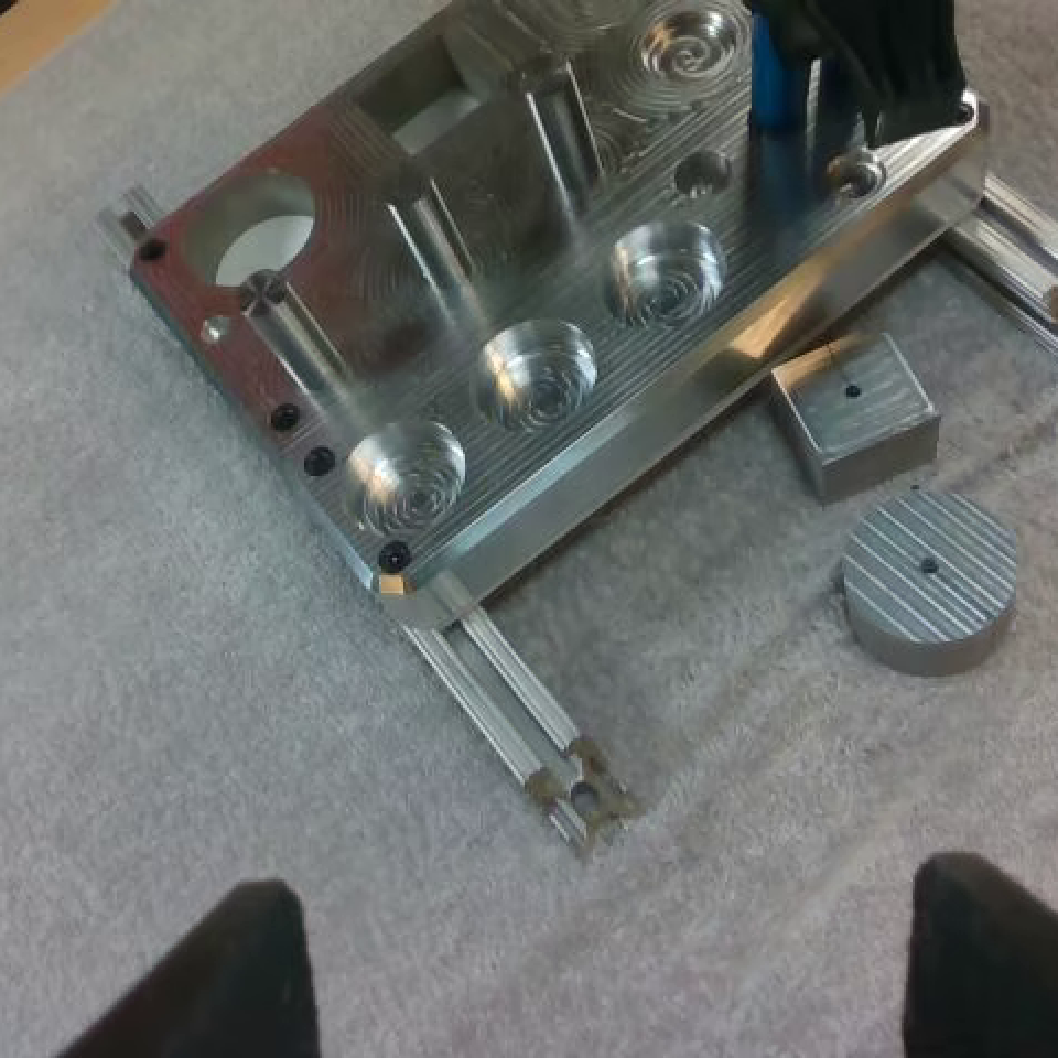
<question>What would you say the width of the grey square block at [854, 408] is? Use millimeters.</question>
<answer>43 mm</answer>
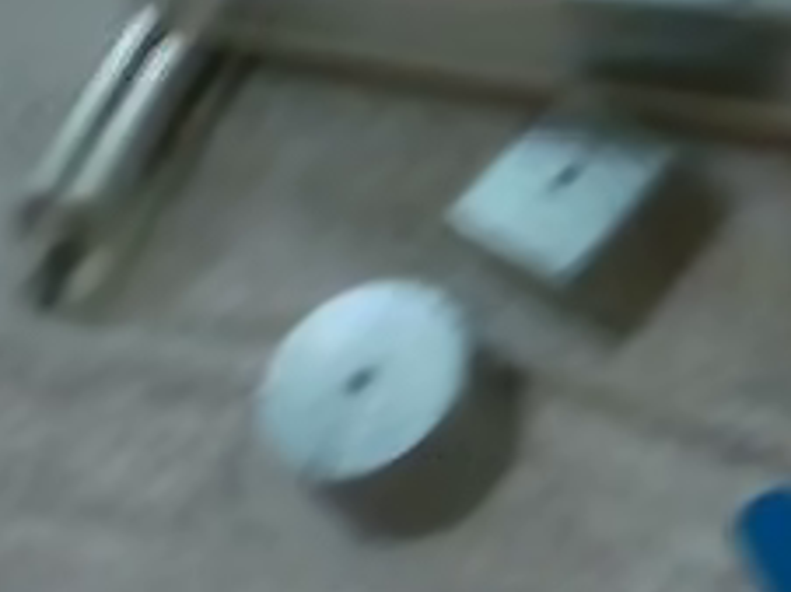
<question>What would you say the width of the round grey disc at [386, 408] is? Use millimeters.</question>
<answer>56 mm</answer>
